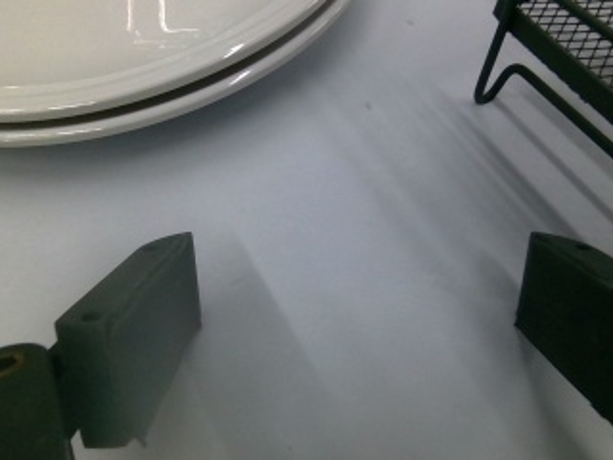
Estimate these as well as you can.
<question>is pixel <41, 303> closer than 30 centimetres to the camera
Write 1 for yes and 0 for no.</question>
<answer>1</answer>
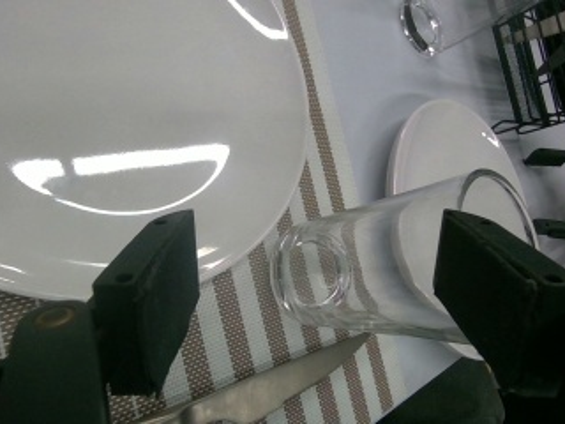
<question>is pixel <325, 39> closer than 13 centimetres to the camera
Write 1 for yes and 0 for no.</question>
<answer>0</answer>
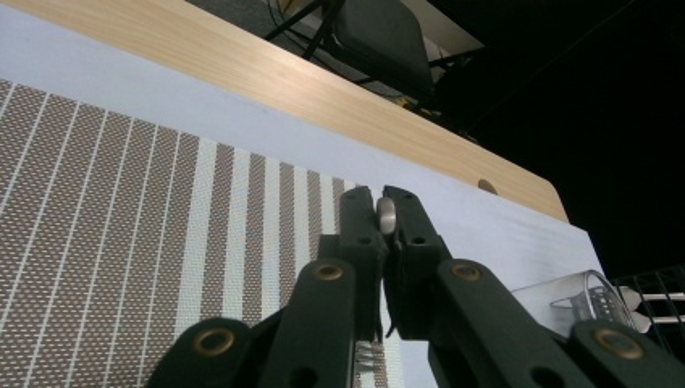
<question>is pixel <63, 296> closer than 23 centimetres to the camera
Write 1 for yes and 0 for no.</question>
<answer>1</answer>
